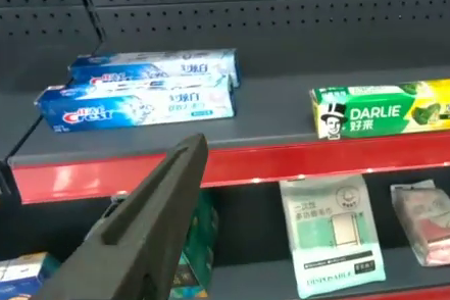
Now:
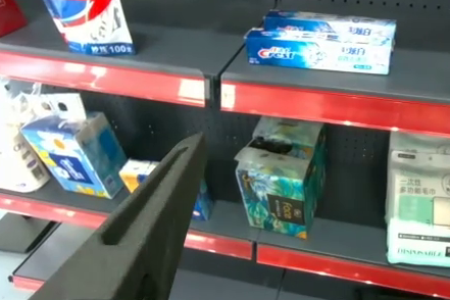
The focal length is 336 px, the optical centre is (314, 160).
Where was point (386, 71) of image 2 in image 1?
[230, 114]
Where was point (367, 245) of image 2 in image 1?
[277, 283]
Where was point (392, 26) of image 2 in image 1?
[230, 57]
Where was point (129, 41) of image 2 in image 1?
out of view
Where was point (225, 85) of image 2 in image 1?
[17, 171]
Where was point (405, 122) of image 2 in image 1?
[263, 171]
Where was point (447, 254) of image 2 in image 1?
[356, 272]
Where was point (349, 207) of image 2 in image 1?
[250, 245]
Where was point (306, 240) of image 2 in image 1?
[208, 298]
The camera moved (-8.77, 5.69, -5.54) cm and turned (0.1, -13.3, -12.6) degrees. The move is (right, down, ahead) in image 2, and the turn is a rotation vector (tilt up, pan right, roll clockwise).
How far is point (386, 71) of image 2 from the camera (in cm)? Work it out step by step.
Match in image 1: (230, 114)
Lens distortion: small
Corrected for the turn = (230, 114) rotated by (-0.1, 13.3, 12.6) degrees = (321, 107)
Shift in x = 321 - 386 = -65 px
Pixels from centre = 321 - 314 = 7 px
Depth = (focal length * move right - pixels from centre * move ahead) / shift = (336 * (-8.77) - 7 * (-5.54)) / (-65) = (-2946.72 - (-38.78)) / (-65) = -2907.94 / (-65) = 44.7 cm
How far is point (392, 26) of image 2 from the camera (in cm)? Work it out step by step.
Match in image 1: (230, 57)
Lens distortion: small
Corrected for the turn = (230, 57) rotated by (-0.1, 13.3, 12.6) degrees = (333, 53)
Shift in x = 333 - 392 = -59 px
Pixels from centre = 333 - 314 = 19 px
Depth = (focal length * move right - pixels from centre * move ahead) / shift = (336 * (-8.77) - 19 * (-5.54)) / (-59) = (-2946.72 - (-105.26)) / (-59) = -2841.46 / (-59) = 48.2 cm
